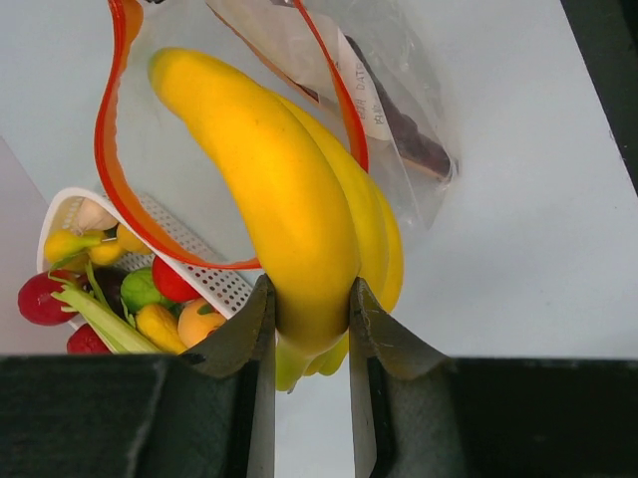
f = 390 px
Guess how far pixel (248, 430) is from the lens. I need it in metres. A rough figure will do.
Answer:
0.07 metres
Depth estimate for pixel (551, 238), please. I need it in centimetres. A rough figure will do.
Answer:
36 centimetres
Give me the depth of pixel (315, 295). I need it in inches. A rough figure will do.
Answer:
5 inches
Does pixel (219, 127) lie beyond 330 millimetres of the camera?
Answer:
no
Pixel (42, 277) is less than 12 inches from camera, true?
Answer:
no
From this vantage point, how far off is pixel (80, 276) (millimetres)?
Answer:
531 millimetres
